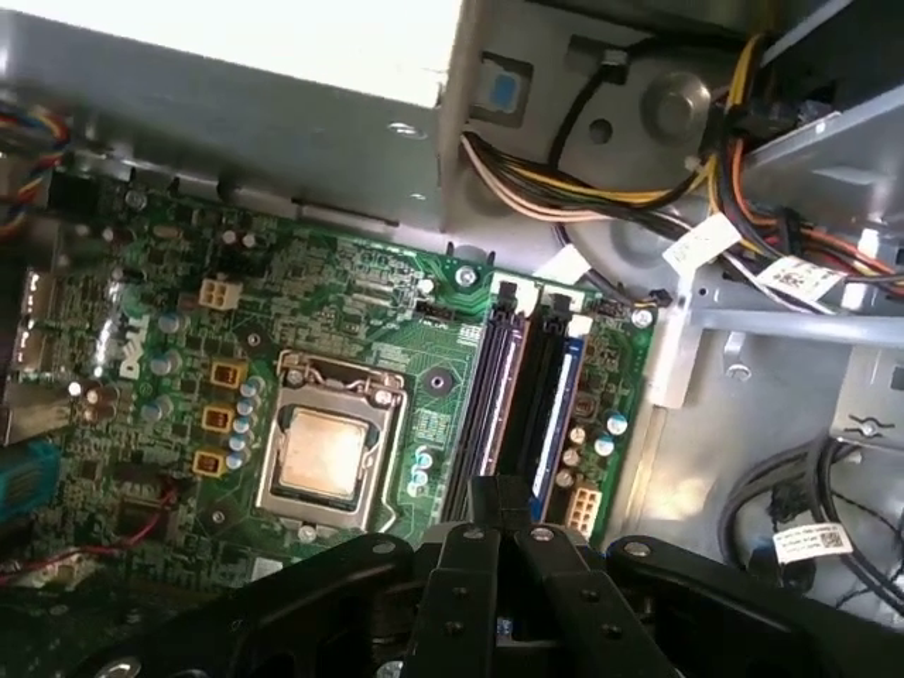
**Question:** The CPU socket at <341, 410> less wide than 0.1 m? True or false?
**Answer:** true

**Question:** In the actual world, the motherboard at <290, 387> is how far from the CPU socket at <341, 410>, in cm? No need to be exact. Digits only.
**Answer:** 2

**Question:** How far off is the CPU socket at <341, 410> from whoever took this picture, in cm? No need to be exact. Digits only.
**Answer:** 22

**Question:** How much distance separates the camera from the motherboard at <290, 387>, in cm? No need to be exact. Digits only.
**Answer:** 22

